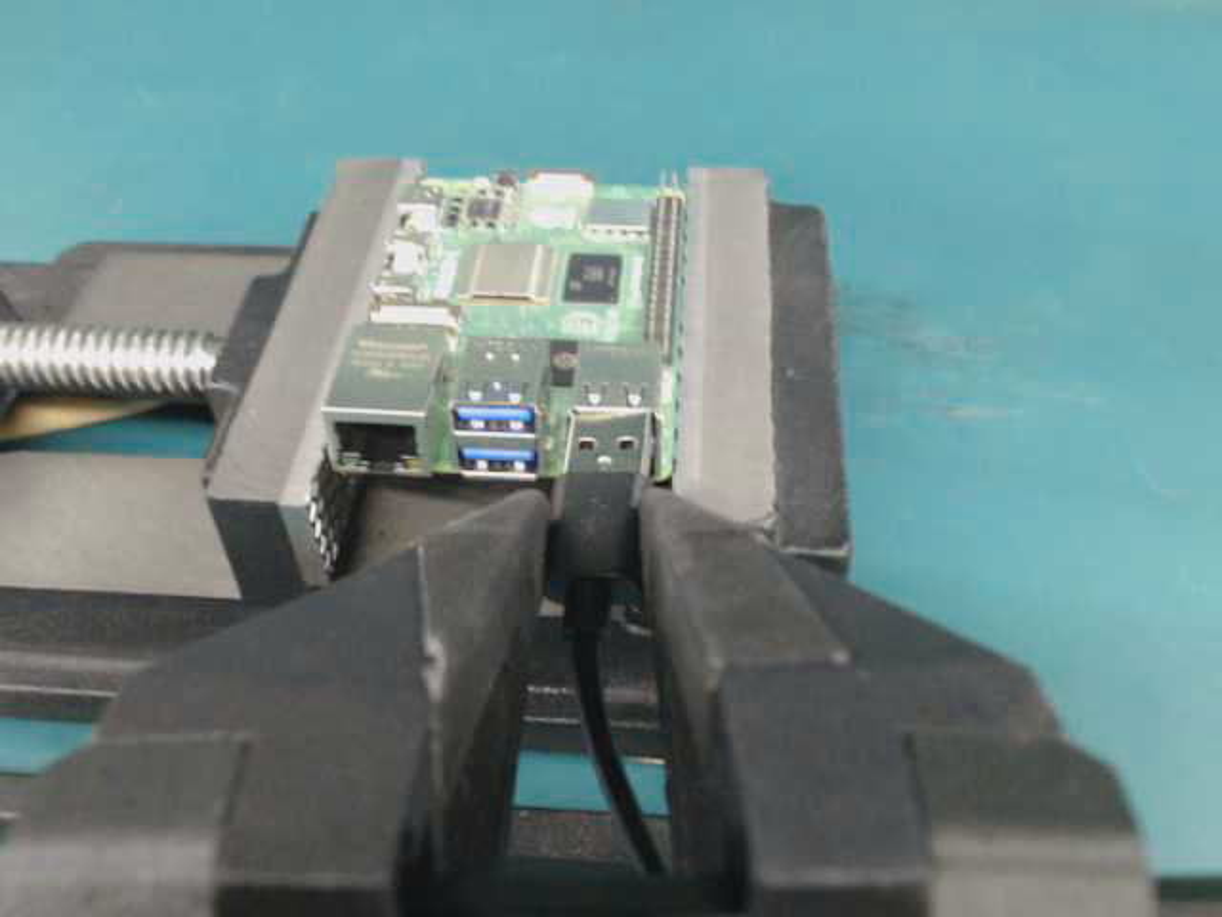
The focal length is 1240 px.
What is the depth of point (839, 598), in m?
0.11
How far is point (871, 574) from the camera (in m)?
0.26
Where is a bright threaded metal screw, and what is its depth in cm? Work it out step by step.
Pixel: (44, 358)
Edge pixels: (108, 397), (111, 330)
Apparent size = √((111 - 108)² + (397 - 330)²) = 67 px
Real size ≈ 1.3 cm
Distance from the camera = focal length × real size / apparent size = 1240 × 1.3 / 67 = 24.1 cm
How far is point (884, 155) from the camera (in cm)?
37.1
